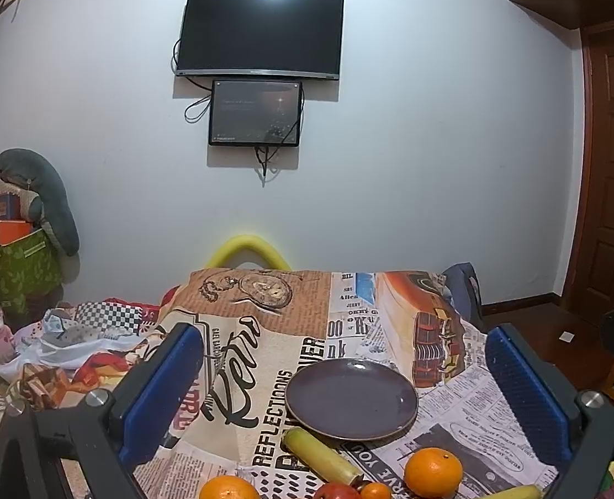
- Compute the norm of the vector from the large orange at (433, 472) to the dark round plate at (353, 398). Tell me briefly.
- Roughly 0.7 ft.
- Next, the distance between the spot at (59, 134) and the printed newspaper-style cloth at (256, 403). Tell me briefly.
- 5.2 ft or so.
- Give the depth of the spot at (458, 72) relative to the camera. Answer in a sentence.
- That's 4.8 ft.
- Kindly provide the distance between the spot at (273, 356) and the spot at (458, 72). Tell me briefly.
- Looks like 5.4 ft.
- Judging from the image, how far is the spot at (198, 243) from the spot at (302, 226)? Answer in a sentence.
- The distance is about 1.6 ft.
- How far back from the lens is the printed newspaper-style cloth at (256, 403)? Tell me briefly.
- Roughly 1.5 ft from the viewpoint.
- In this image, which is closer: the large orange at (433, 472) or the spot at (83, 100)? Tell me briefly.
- the large orange at (433, 472)
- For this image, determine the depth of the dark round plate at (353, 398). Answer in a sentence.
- It's about 1.5 ft away.
